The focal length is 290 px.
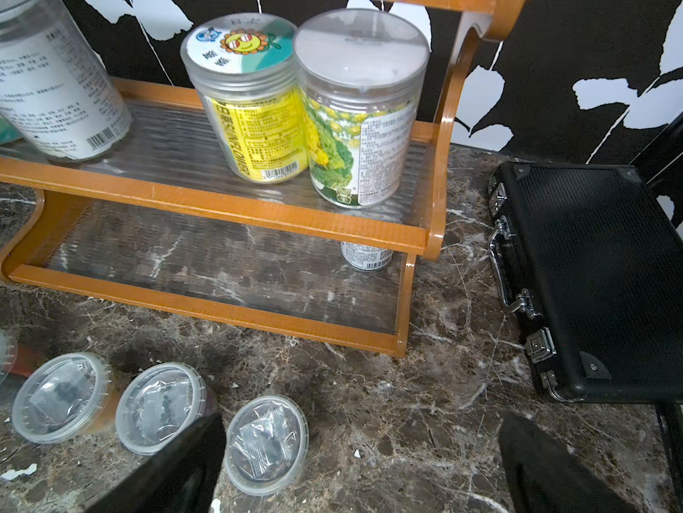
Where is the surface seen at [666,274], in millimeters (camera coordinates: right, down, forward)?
(380, 19, 312)

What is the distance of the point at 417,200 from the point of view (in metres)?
0.247

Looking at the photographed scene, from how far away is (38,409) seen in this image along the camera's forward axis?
26.0cm

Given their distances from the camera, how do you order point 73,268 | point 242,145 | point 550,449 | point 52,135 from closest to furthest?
point 550,449 < point 242,145 < point 52,135 < point 73,268

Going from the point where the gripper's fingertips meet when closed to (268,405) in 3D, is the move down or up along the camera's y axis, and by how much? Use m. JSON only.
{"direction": "down", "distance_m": 0.070}

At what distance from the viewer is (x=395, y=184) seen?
9.30 inches

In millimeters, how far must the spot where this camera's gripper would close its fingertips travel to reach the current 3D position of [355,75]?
163

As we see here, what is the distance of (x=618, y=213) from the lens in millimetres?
354

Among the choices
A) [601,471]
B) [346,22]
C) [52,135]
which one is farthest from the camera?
[601,471]

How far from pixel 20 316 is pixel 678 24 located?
2.871ft

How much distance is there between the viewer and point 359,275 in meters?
0.386

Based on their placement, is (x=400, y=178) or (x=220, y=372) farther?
(x=220, y=372)

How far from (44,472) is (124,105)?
33.7 cm

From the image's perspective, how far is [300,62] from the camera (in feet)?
0.562

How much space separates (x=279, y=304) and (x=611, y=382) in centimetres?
35.8

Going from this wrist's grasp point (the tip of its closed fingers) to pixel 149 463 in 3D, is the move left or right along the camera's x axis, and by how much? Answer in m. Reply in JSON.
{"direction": "left", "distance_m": 0.054}

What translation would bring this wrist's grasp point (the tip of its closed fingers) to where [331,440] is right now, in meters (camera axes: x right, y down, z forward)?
(-0.017, 0.125, 0.201)

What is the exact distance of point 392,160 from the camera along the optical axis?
209 mm

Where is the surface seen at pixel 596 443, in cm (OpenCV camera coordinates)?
(27.2, 18.4, 28.4)

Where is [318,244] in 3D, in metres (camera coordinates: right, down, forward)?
(-0.032, -0.015, 0.412)

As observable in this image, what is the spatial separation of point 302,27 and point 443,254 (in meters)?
0.303

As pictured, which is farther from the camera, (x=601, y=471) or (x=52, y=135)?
(x=601, y=471)

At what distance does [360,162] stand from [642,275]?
36.3cm

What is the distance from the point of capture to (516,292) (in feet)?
1.134

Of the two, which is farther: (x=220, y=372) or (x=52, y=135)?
(x=220, y=372)

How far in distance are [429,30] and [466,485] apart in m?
0.545

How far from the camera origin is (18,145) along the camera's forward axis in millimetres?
286
